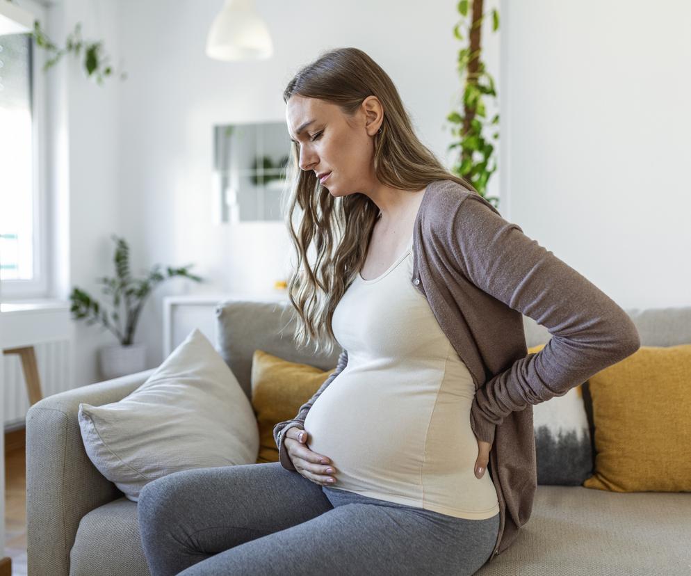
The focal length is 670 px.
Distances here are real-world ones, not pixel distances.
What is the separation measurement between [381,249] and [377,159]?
0.17m

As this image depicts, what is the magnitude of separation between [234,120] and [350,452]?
3771 millimetres

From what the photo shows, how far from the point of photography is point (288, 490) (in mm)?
1219

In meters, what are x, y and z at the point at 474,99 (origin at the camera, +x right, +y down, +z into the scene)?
(0.53, -0.78, 2.77)

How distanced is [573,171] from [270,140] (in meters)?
2.78

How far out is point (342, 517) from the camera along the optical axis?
41.1 inches

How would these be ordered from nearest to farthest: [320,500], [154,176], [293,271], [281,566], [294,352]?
1. [281,566]
2. [320,500]
3. [293,271]
4. [294,352]
5. [154,176]

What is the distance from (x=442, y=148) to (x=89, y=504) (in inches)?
127

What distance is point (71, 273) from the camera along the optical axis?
4176 mm

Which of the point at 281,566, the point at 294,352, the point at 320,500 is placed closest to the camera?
the point at 281,566

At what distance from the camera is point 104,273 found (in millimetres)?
4539

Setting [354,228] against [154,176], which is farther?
[154,176]

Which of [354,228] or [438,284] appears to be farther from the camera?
[354,228]

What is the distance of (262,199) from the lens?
4.55 m

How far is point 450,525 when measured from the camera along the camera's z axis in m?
1.05

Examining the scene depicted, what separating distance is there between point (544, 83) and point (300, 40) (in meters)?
2.66

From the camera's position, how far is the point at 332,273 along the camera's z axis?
1.38 metres

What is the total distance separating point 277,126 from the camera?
4.47 metres

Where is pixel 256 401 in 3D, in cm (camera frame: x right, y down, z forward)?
(-24, 31, 181)

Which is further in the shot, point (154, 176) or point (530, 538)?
point (154, 176)

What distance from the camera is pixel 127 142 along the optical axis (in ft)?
15.5

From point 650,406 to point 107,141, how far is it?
13.2 feet

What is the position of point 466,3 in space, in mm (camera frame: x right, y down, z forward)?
(488, -1143, 2697)
